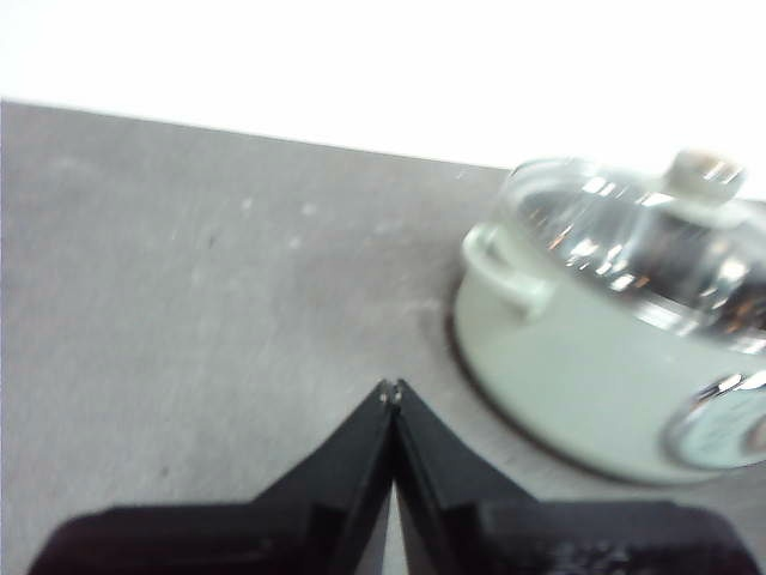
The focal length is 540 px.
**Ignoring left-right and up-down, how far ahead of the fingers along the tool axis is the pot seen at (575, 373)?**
Around 17.8 cm.

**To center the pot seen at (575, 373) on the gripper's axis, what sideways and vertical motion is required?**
Right: 11.2 cm, down: 9.3 cm.

